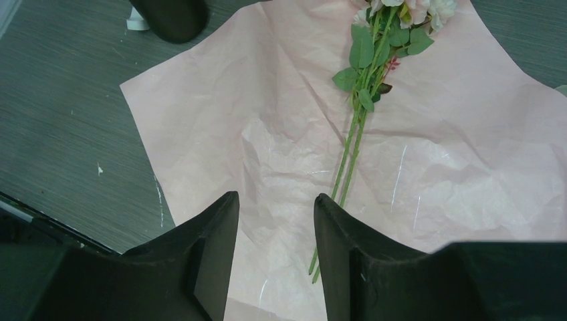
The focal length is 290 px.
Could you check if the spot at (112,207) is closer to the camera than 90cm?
yes

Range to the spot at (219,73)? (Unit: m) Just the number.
0.456

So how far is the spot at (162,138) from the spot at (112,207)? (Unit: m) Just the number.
0.132

